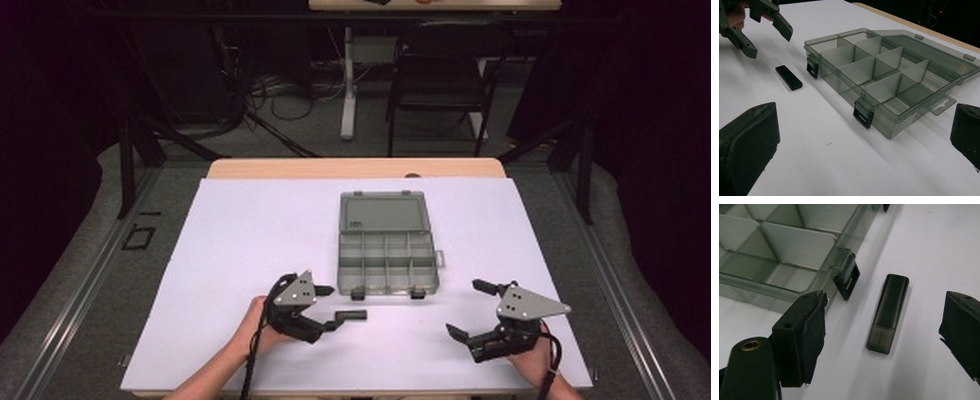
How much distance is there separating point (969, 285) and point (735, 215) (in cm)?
23.1

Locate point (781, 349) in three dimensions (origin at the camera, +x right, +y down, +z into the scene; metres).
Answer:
(-0.023, 0.016, 0.072)

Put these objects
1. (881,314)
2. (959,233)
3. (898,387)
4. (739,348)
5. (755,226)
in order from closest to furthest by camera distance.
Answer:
1. (739,348)
2. (898,387)
3. (881,314)
4. (755,226)
5. (959,233)

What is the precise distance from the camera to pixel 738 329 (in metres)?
0.161

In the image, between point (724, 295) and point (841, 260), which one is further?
point (724, 295)

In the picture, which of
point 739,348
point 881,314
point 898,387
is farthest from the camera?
point 881,314

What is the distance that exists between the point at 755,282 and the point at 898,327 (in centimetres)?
9.7

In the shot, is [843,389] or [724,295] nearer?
[843,389]

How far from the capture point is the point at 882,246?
192mm

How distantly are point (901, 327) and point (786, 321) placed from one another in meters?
0.092

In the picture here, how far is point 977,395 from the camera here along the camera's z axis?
0.113m

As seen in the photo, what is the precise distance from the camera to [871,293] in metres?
0.163

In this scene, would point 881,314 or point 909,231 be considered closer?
point 881,314

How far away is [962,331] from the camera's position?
0.078 meters

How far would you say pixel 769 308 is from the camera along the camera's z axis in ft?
0.537

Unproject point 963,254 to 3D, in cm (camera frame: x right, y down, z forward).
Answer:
(10.2, -4.2, 17.4)

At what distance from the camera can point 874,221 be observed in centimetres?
21.4

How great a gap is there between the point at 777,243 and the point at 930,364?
0.479ft

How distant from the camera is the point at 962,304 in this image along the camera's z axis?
0.260 ft

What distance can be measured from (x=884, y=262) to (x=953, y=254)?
2.50 inches

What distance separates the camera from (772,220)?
17.0 cm

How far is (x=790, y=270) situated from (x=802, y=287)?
0.024 meters

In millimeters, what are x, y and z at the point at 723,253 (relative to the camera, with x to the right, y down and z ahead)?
(-120, -46, 209)
